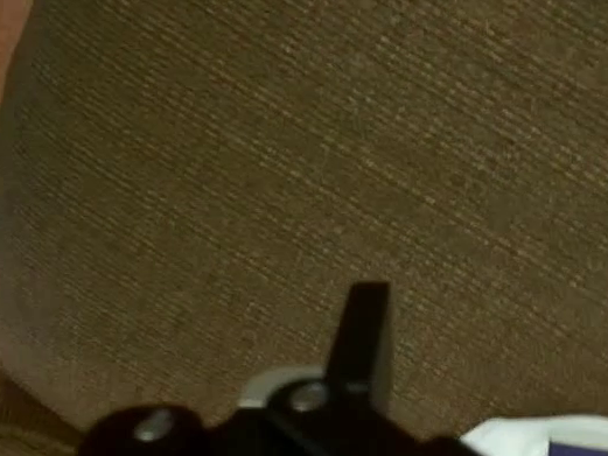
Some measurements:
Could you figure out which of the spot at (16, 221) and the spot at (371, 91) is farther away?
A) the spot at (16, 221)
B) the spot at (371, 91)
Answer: A)
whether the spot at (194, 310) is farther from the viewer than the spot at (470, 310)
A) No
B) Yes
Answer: B)
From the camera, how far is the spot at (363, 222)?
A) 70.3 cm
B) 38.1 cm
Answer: B)
